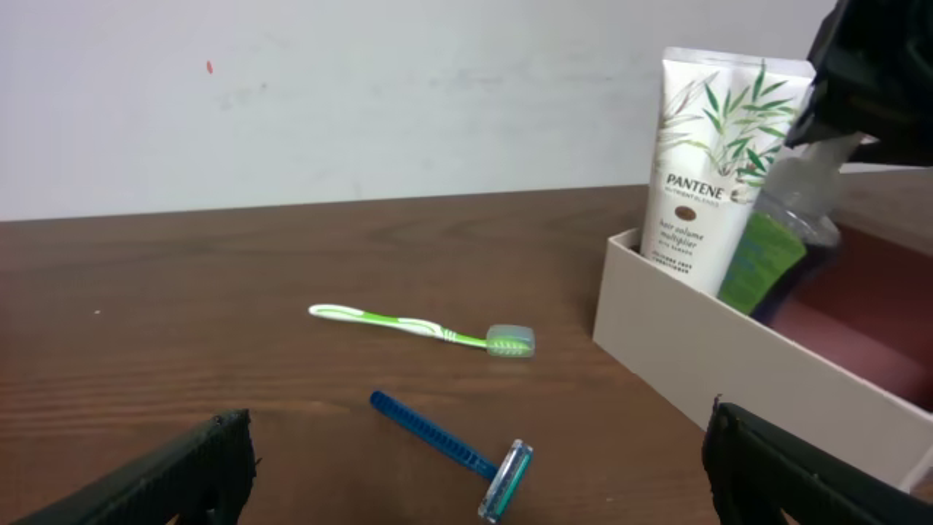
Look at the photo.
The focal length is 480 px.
- From the camera, which is not to the right of the other, the white Pantene tube at [734, 94] or the blue razor at [503, 476]? Format: JSON
- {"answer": "the blue razor"}
- In a left-right flipped copy of this picture, which side would the green toothbrush at [510, 340] be on relative to the white Pantene tube at [734, 94], right or left? Format: JSON
- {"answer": "right"}
- If objects in the photo were listed from top to bottom, which of the green toothbrush at [510, 340] or the blue razor at [503, 476] would come later? Format: JSON
- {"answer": "the blue razor"}
- Which of the white Pantene tube at [734, 94] or the blue razor at [503, 476] leaves more empty space between itself and the bottom of the image? Format: JSON
- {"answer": "the white Pantene tube"}
- If this were one lens of a stereo pair, which would show the smaller disparity between left and right images: the green toothbrush at [510, 340] or the white Pantene tube at [734, 94]? Format: JSON
- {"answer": "the green toothbrush"}
